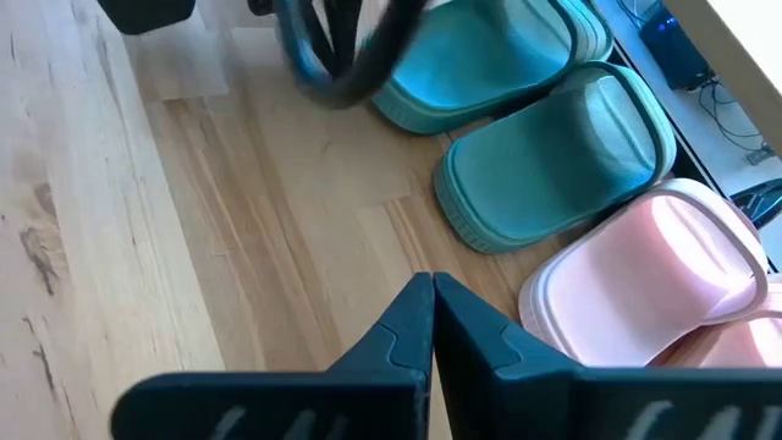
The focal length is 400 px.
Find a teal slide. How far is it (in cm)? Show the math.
Position in the image: (571, 157)
Endpoints: (523, 110), (587, 218)
Apparent span = √((587 − 523)² + (218 − 110)²) = 126 px
True span ≈ 8.9 cm
Depth = focal length × true span ÷ apparent span = 400 × 8.9 ÷ 126 = 28.3 cm
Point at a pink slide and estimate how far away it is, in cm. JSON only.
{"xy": [661, 275], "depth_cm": 26.3}
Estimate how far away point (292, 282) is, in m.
0.20
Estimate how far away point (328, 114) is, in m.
0.25
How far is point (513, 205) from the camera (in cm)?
24.7
